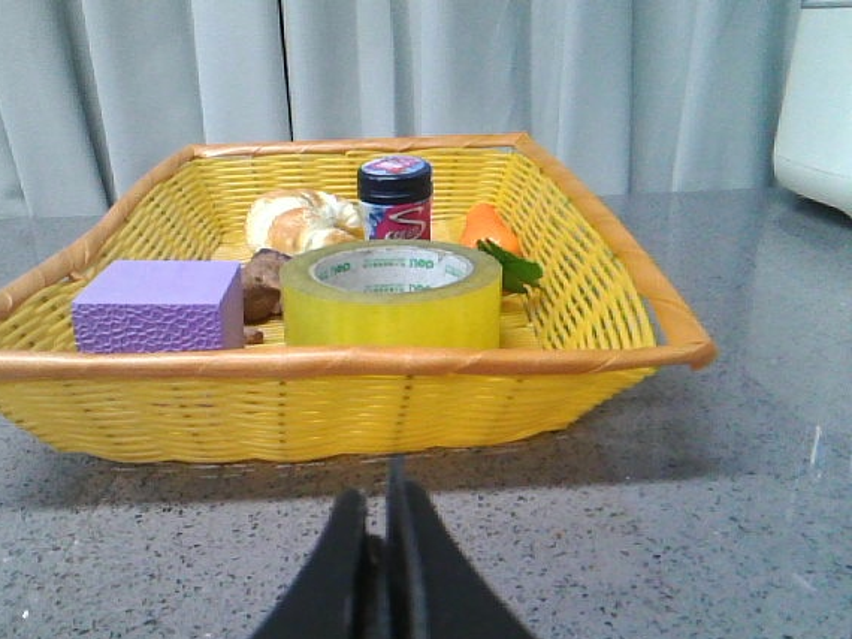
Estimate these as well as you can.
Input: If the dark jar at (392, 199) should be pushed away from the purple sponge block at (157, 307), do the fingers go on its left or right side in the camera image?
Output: left
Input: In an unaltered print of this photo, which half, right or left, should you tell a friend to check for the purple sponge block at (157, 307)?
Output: left
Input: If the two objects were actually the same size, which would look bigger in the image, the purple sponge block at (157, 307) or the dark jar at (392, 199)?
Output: the purple sponge block
